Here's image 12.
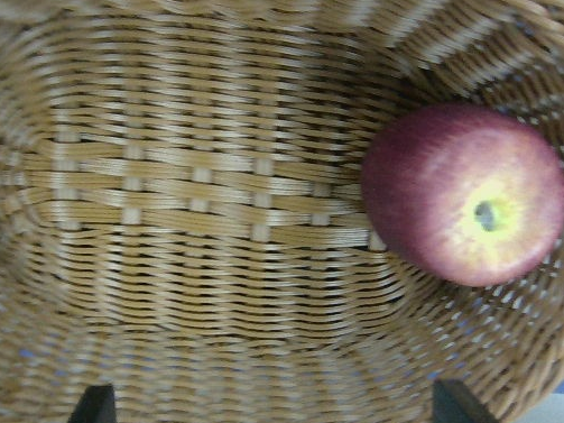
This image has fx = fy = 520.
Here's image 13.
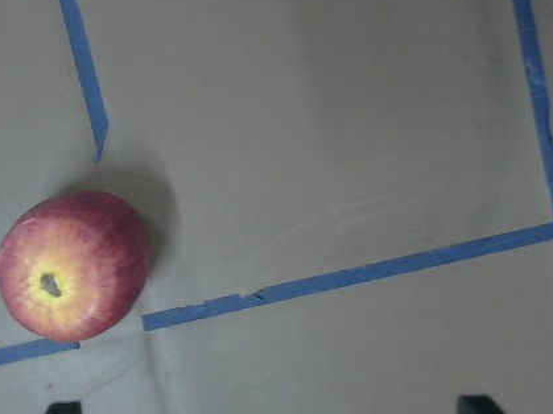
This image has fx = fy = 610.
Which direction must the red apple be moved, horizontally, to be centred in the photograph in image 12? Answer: left
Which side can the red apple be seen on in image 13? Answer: left
